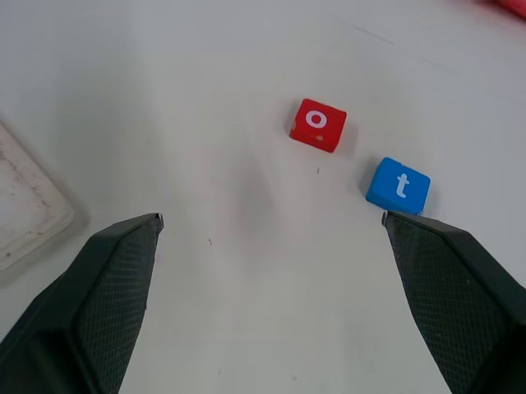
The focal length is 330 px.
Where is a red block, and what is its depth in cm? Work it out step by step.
Position in the image: (318, 123)
Edge pixels: (295, 117), (340, 133)
Span in pixels = √((340 - 295)² + (133 - 117)²) = 48 px
Actual span ≈ 3.0 cm
Distance = focal length × actual span / span in pixels = 330 × 3.0 / 48 = 20.6 cm
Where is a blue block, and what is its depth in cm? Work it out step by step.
Position in the image: (399, 188)
Edge pixels: (373, 177), (425, 201)
Span in pixels = √((425 - 373)² + (201 - 177)²) = 57 px
Actual span ≈ 3.1 cm
Distance = focal length × actual span / span in pixels = 330 × 3.1 / 57 = 17.9 cm
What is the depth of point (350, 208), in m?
0.197
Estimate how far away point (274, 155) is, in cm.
21.0
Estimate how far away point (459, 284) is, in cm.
6.7
